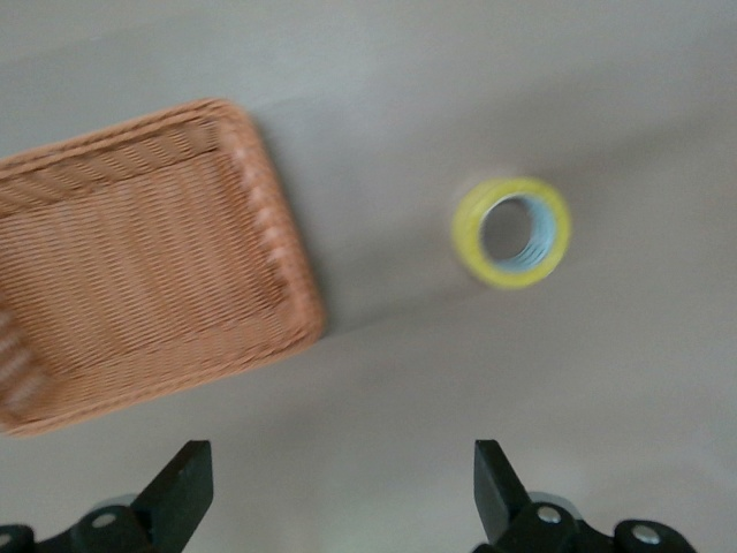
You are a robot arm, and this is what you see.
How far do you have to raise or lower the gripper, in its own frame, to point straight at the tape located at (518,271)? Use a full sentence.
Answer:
In the wrist camera image, the vertical offset of the tape from the gripper's pointing line is 47 mm up.
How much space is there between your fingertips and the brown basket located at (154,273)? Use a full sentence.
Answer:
The distance separating the brown basket from the fingertips is 371 mm.
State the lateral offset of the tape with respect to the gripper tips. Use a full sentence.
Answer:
Lining my fingers up with the tape takes a sideways move of 160 mm to the right.
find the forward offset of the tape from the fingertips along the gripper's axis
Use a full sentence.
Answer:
Depth-wise, along the approach, the tape lies in front of the fingers by 299 mm.
